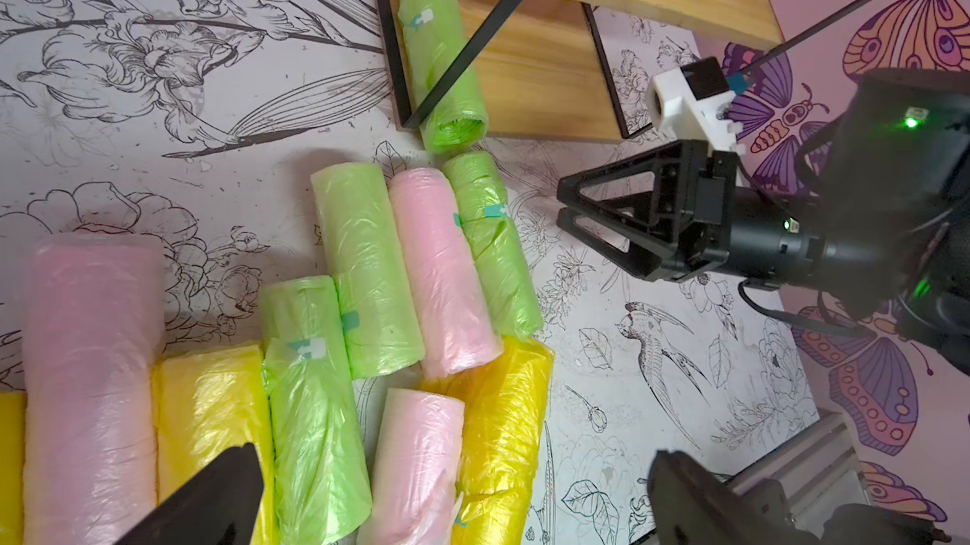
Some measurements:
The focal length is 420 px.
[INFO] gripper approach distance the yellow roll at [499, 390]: 6 inches
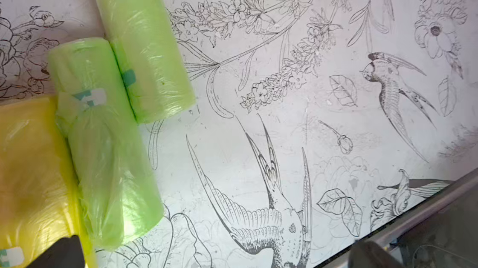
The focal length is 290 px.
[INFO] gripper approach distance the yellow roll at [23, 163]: 3 inches
